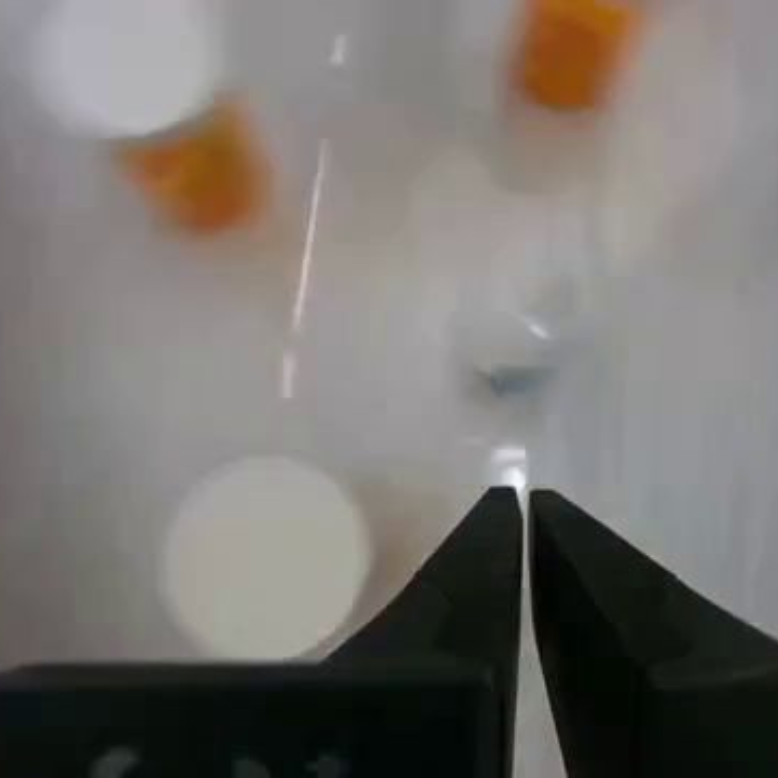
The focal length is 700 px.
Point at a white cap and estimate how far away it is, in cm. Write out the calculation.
Location: (266, 556)
Opposite edges: (161, 557), (372, 557)
Size in pixels = 372 - 161 = 211 px
True size: about 4.6 cm
Distance = focal length * true size / size in pixels = 700 * 4.6 / 211 = 15.3 cm
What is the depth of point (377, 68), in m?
0.249
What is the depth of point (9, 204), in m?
0.229
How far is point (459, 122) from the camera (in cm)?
24.8
